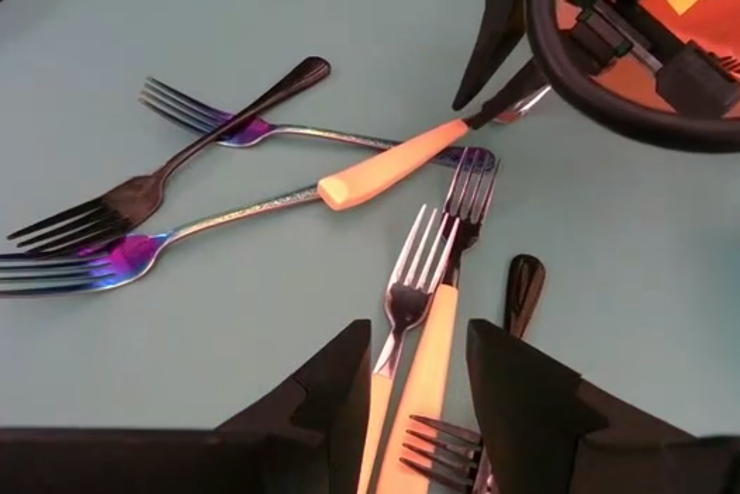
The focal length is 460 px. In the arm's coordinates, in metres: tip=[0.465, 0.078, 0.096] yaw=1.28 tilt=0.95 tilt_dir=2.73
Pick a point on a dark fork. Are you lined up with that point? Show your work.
Dark fork: pixel (107, 217)
Going straight down, the gripper lands at: (359, 432)
Offset right in the picture ≈ -0.124 m
Offset up in the picture ≈ 0.090 m
Picture right, in the arm's axes = (cos(yaw), sin(yaw)) = (cos(1.28), sin(1.28)) = (0.287, 0.958)
Picture up, in the arm's axes = (-sin(yaw), cos(yaw)) = (-0.958, 0.287)
Move = offset right · picture right + offset up · picture up = -0.124 · (0.287, 0.958) + 0.090 · (-0.958, 0.287) = (-0.122, -0.093) m
New position = tip + move = (0.465, 0.078) + (-0.122, -0.093) = (0.343, -0.015) m
Distance to move = √((-0.122)² + (-0.093)²) = 0.153 m
Lined up (within 0.02 m)? 0.153 ≥ 0.02, so no
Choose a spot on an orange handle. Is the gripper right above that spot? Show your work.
Orange handle: pixel (351, 187)
Going straight down, the gripper lands at: (359, 432)
Offset right in the picture ≈ -0.010 m
Offset up in the picture ≈ 0.117 m
Picture right, in the arm's axes = (cos(yaw), sin(yaw)) = (cos(1.28), sin(1.28)) = (0.287, 0.958)
Picture up, in the arm's axes = (-sin(yaw), cos(yaw)) = (-0.958, 0.287)
Move = offset right · picture right + offset up · picture up = -0.010 · (0.287, 0.958) + 0.117 · (-0.958, 0.287) = (-0.115, 0.024) m
New position = tip + move = (0.465, 0.078) + (-0.115, 0.024) = (0.350, 0.102) m
Distance to move = √((-0.115)² + 0.024²) = 0.117 m
Lined up (within 0.02 m)? 0.117 ≥ 0.02, so no
